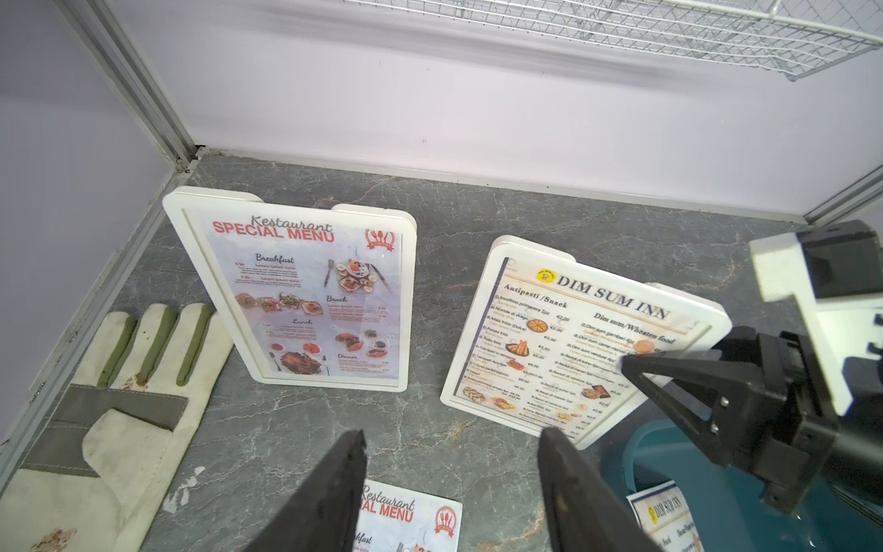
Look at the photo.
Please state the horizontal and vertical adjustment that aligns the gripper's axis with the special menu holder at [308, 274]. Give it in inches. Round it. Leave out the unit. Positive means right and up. (-4, -1)
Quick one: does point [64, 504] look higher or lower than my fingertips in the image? lower
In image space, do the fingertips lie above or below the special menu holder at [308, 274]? below
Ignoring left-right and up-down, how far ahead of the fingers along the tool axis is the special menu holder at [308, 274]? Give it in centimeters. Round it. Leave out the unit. 15
